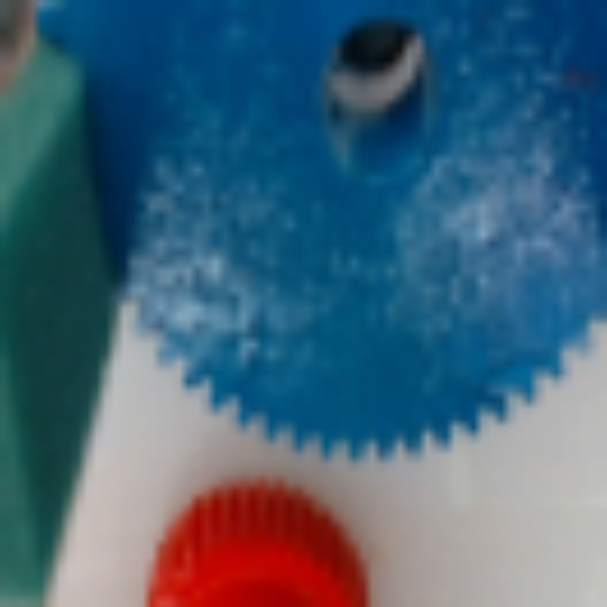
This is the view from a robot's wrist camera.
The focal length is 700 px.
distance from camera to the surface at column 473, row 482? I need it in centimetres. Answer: Close to 28.0 centimetres.
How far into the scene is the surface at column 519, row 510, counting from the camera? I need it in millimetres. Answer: It's about 286 millimetres away.
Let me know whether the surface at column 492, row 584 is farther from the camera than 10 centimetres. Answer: Yes.
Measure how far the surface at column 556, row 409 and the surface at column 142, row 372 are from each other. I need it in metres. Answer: approx 0.165 metres
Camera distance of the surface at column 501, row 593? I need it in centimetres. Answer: About 30.2 centimetres.
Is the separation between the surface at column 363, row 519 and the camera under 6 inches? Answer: No.
